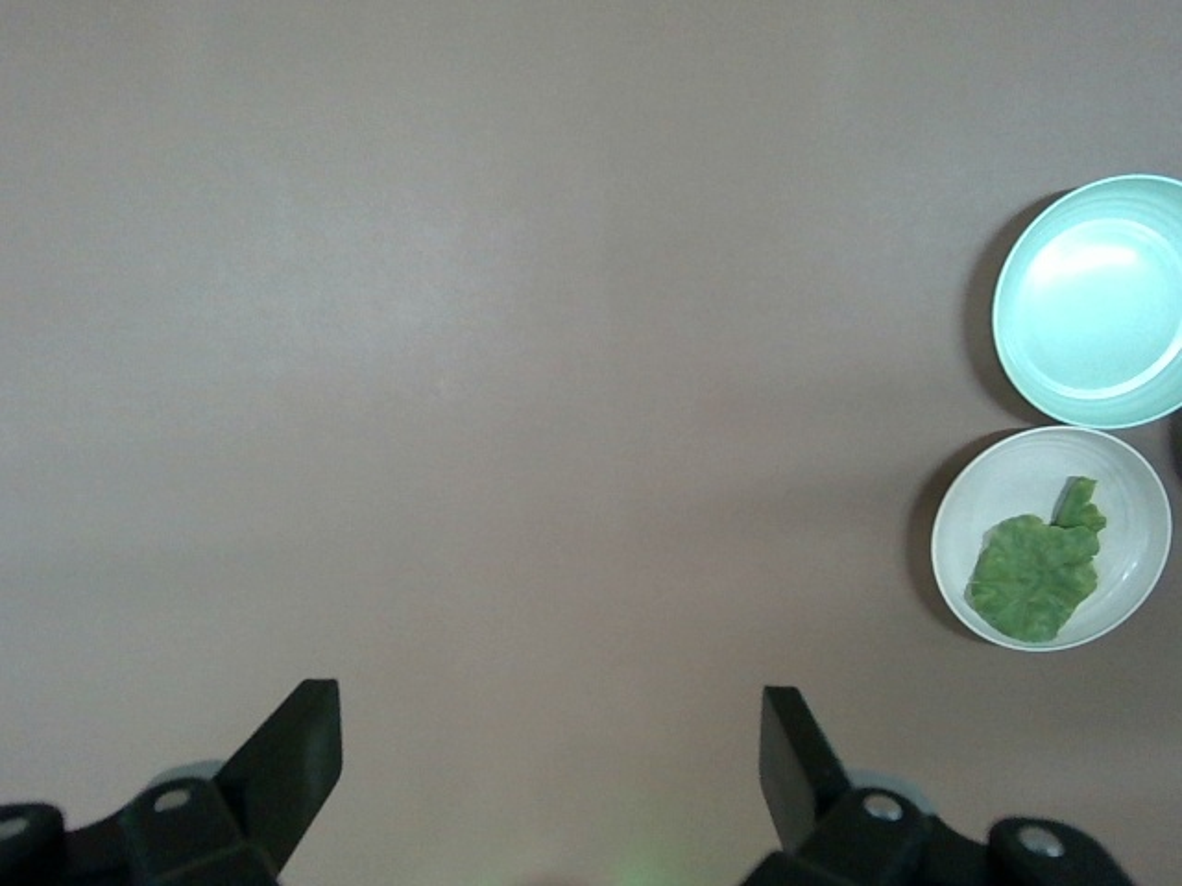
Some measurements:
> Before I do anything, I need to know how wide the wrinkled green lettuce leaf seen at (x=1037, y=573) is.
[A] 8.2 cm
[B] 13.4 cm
B
